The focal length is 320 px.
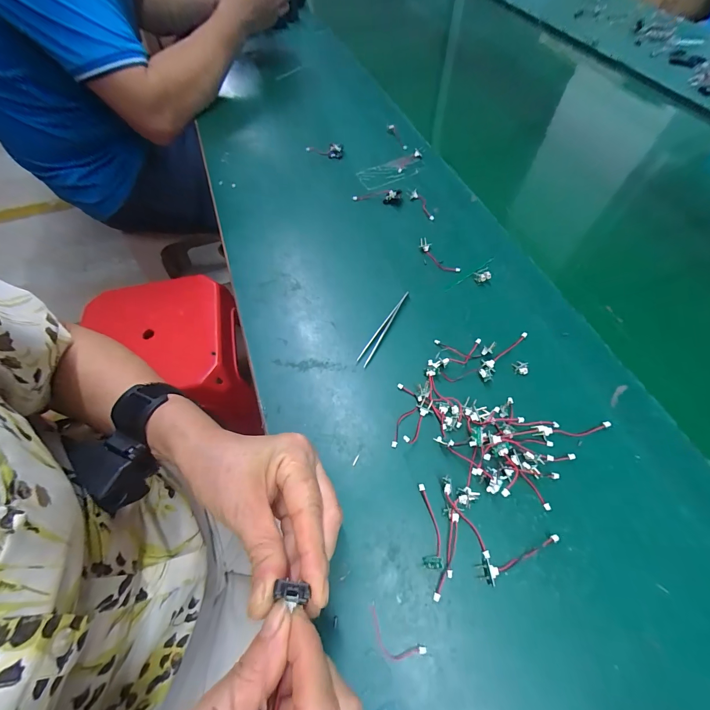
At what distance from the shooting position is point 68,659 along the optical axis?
0.552 ft

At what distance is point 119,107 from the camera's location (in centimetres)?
58.9

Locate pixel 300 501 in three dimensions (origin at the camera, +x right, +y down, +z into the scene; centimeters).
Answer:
(-3.3, 8.8, 19.4)

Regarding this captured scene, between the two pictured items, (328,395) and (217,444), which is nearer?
(217,444)

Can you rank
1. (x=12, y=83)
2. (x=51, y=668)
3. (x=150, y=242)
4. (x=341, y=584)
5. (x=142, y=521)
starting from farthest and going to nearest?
(x=150, y=242) > (x=12, y=83) > (x=142, y=521) > (x=341, y=584) > (x=51, y=668)

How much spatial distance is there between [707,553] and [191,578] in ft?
1.39

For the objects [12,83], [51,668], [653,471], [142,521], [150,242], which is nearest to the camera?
[51,668]

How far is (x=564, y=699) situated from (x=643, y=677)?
0.06m

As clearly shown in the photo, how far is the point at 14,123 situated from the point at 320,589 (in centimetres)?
107.3

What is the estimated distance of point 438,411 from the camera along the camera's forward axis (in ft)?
0.97

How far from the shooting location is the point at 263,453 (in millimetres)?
215

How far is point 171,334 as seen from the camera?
0.70 metres

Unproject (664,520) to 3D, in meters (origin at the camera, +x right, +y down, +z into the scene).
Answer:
(0.246, 0.132, 0.257)

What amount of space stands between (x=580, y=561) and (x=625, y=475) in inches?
3.36

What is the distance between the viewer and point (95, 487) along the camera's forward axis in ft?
0.75

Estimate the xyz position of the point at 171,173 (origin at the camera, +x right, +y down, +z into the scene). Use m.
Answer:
(-0.412, -0.407, 0.725)

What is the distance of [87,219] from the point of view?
1.70 metres

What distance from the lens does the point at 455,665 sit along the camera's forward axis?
8.47 inches

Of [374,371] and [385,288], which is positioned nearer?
[374,371]

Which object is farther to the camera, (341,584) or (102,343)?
(102,343)

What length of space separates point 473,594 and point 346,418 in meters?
0.16

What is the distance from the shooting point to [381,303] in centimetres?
35.3

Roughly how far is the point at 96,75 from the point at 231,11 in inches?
13.24
